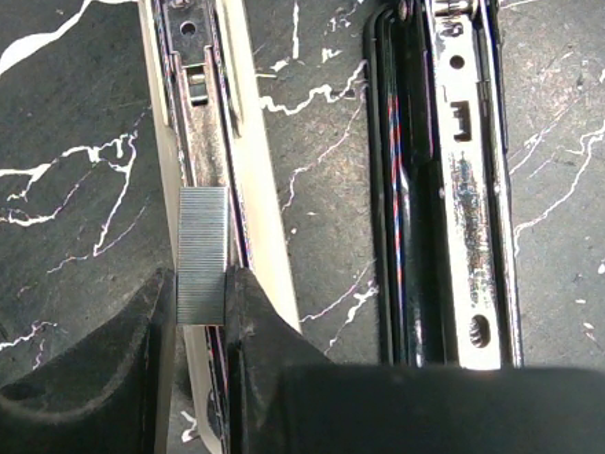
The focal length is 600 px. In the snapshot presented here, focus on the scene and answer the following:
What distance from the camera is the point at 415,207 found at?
17.4cm

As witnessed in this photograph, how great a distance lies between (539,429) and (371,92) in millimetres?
159

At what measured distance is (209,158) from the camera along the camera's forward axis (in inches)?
6.37

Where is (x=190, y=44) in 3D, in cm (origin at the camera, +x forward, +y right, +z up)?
(15.9, -3.1, 5.0)

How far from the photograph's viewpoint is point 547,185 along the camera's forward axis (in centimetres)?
19.2

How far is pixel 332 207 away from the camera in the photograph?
0.189 m

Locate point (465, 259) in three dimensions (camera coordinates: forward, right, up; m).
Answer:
(0.163, 0.042, -0.008)

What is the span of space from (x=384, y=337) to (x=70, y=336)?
0.329ft

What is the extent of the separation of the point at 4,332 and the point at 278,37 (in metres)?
0.130

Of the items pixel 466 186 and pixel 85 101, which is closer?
pixel 466 186

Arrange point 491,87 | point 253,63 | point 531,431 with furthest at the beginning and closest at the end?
point 253,63 → point 491,87 → point 531,431

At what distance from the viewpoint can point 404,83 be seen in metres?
0.173

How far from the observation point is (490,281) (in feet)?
0.539

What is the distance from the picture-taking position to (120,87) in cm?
18.4

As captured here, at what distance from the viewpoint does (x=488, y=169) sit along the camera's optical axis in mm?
162

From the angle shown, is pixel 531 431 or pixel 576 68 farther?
pixel 576 68

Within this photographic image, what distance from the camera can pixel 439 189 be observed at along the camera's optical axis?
0.162 meters

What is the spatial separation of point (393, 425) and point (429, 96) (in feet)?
0.450

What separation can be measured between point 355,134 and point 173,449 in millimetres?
116

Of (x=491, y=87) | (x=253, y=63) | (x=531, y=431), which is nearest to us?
(x=531, y=431)

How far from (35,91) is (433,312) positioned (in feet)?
0.461

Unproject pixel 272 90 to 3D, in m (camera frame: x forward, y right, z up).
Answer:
(0.187, -0.010, 0.043)
